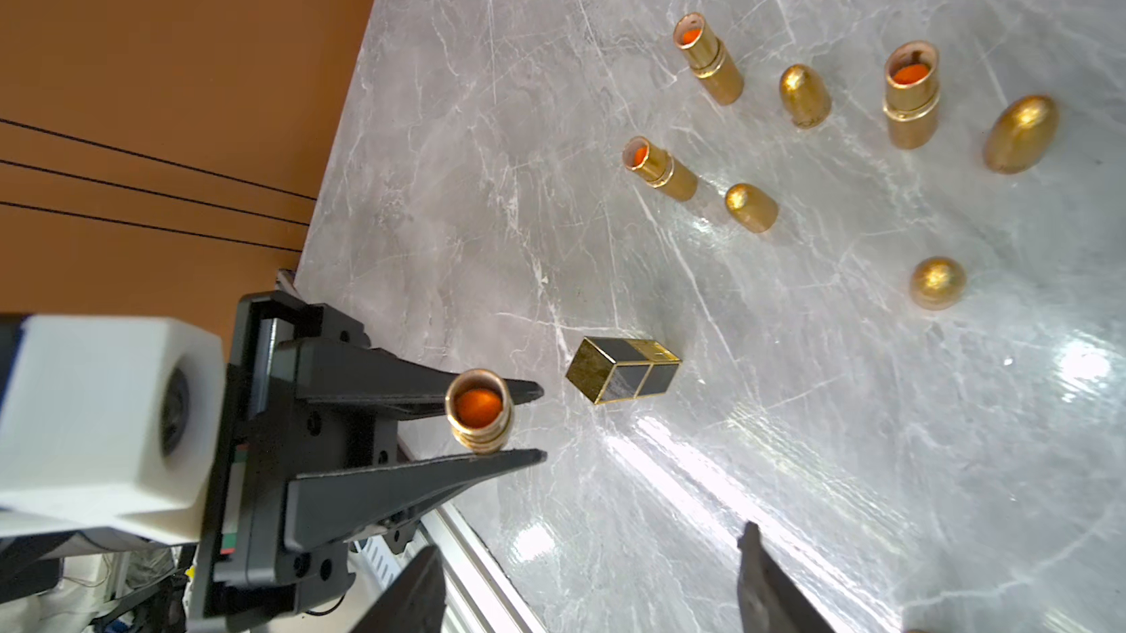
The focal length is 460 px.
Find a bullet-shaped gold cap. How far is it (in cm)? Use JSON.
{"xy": [1023, 131], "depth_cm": 16.6}
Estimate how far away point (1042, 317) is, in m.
0.183
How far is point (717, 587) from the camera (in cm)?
25.2
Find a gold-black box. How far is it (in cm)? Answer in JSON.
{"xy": [616, 368], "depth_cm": 21.6}
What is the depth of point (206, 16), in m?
0.468
